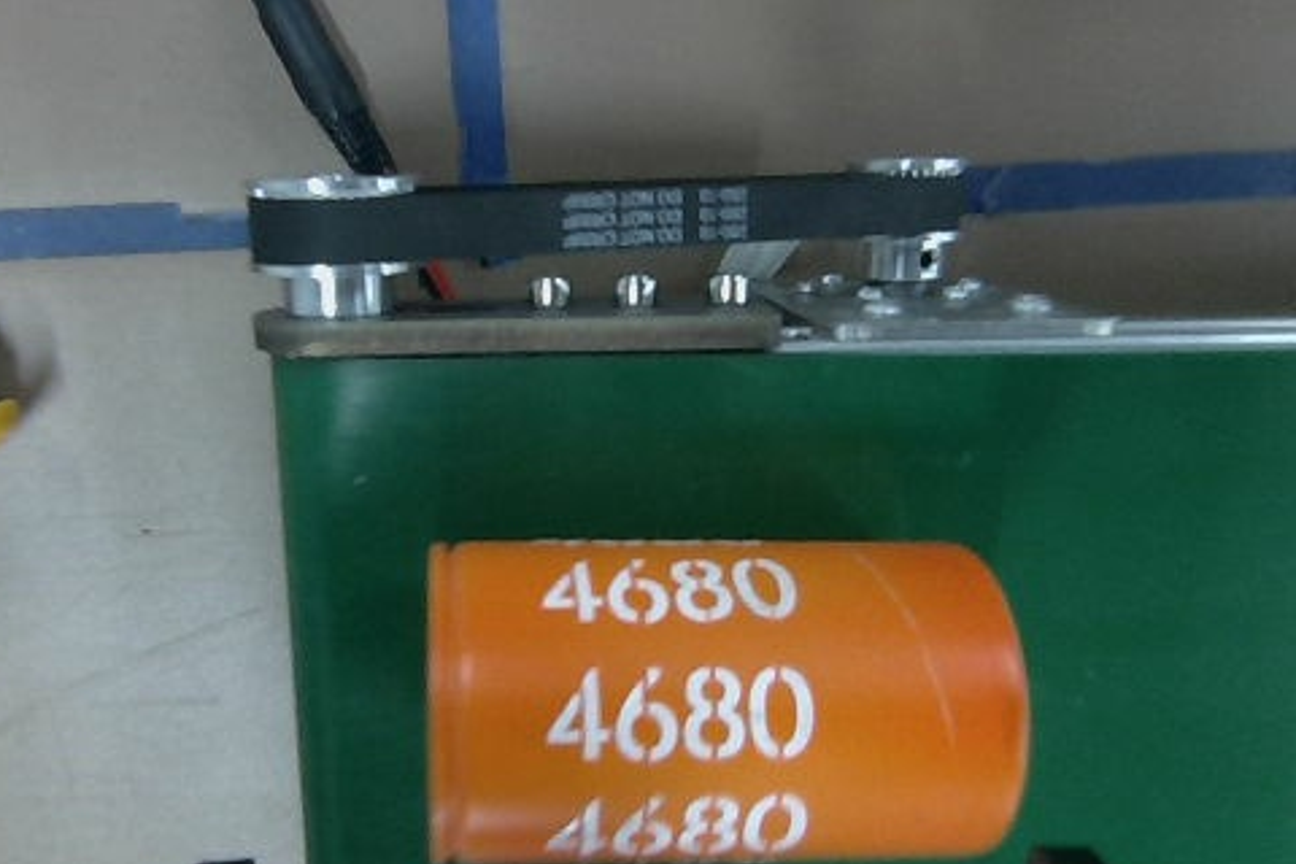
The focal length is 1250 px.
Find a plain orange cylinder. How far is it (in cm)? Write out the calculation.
Location: (649, 700)
Edges: (430, 705), (1027, 699)
Span in pixels = √((1027 − 430)² + (705 − 699)²) = 597 px
True span ≈ 8.0 cm
Depth = focal length × true span ÷ span in pixels = 1250 × 8.0 ÷ 597 = 16.8 cm
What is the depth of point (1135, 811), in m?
0.22
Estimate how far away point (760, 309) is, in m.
0.20
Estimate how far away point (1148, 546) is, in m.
0.21
